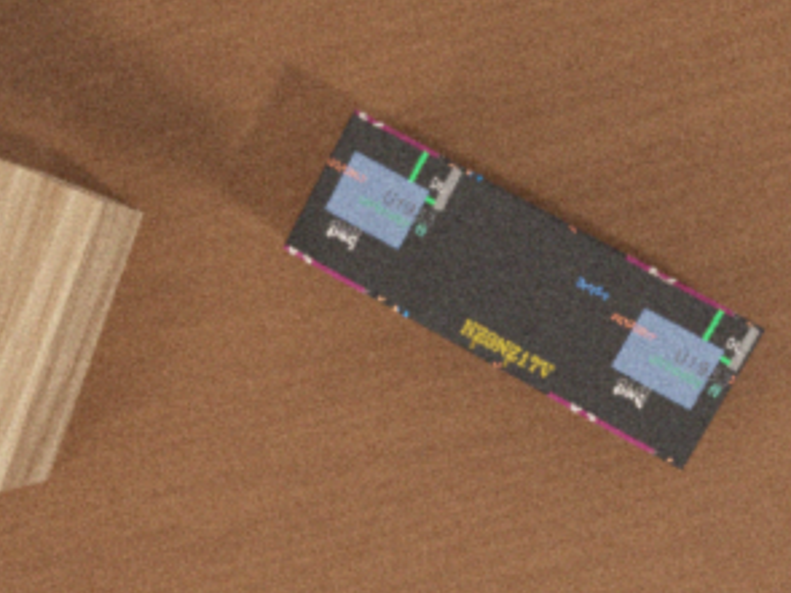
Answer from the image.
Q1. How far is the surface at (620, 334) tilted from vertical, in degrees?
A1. 90 deg

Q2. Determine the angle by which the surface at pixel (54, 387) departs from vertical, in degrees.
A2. 0 deg

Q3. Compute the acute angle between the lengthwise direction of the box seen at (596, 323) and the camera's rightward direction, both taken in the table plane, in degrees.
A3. 29 deg

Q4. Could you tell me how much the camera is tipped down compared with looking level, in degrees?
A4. 80 deg

